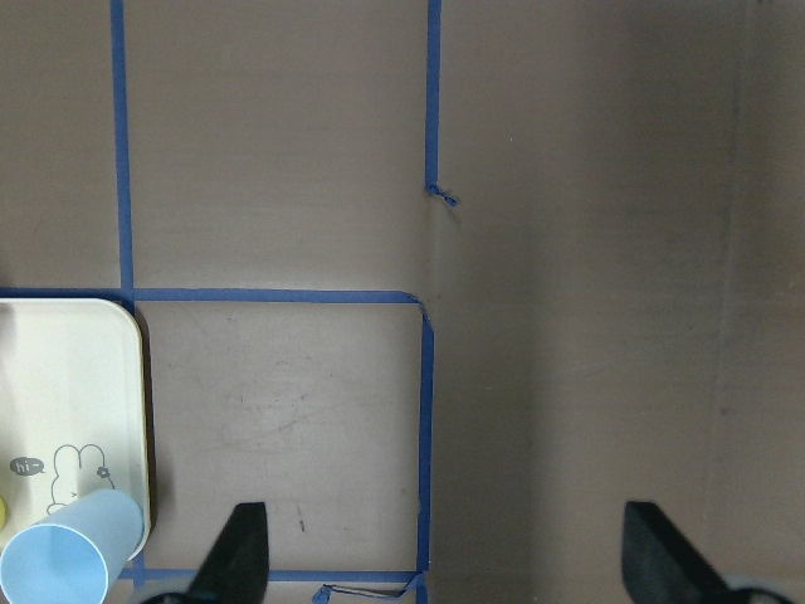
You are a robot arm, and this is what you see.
[INFO] jaw alignment to the blue cup at (68, 556): Left by 11 in / down by 7 in.
[INFO] end effector to the blue cup at (68, 556) axial: 11 in.
